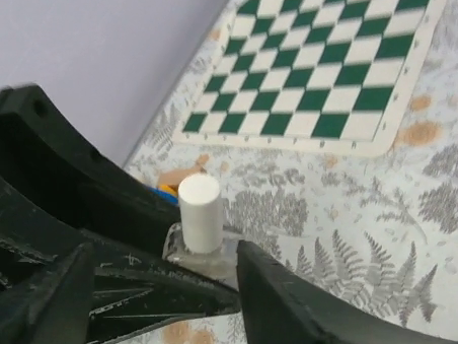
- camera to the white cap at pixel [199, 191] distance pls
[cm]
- 15.3 cm
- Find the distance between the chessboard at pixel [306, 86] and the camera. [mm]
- 560 mm
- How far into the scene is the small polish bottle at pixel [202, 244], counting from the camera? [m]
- 0.167 m
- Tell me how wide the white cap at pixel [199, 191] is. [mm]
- 15 mm
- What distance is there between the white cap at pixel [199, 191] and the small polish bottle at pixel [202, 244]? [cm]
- 2.4 cm
